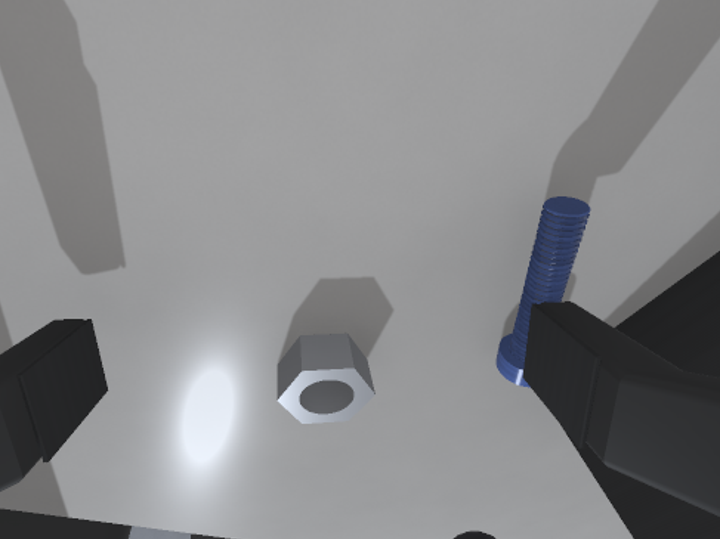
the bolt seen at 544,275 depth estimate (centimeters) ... 10
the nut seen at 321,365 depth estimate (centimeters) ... 11
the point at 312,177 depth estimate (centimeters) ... 9
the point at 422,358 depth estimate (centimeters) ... 13
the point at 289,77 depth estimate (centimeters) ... 7
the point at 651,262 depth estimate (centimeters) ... 12
